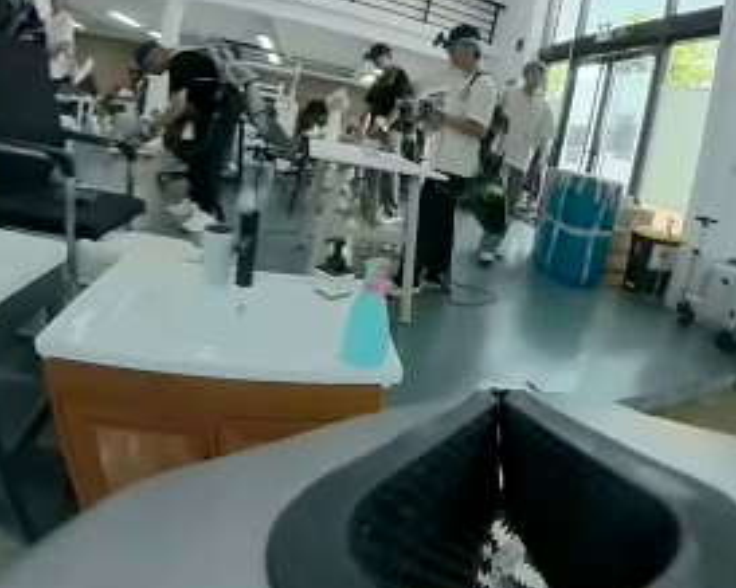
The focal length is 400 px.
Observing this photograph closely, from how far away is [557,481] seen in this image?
0.285 ft

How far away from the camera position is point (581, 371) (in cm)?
174.5

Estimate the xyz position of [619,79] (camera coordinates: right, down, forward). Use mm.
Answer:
(2779, -2394, 3547)

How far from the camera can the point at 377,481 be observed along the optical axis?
78mm

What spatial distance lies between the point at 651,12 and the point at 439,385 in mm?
4457

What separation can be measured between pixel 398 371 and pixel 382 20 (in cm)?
617.0

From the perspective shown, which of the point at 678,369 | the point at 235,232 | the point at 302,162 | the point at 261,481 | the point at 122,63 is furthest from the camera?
the point at 122,63

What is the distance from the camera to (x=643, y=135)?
3.23 metres

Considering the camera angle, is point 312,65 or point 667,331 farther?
point 312,65

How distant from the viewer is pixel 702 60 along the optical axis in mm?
2454

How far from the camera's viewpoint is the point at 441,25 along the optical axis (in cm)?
555.4

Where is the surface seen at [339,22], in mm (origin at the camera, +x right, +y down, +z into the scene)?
(-619, -3917, 5257)

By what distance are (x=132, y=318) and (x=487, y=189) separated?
74.19 inches

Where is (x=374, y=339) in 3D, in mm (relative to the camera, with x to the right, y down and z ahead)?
(11, 80, 740)

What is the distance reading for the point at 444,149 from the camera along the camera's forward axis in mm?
2097

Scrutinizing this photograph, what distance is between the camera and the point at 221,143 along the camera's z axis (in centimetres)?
266.7

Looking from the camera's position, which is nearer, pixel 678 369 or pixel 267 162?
pixel 678 369

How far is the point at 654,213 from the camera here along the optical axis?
3.04m

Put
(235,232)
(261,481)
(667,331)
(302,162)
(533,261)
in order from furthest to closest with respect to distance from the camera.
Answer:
(302,162), (533,261), (667,331), (235,232), (261,481)

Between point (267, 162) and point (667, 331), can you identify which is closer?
point (667, 331)

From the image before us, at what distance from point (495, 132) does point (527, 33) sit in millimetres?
4318

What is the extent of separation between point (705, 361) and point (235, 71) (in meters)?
3.44

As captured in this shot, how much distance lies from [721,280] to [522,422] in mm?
2780
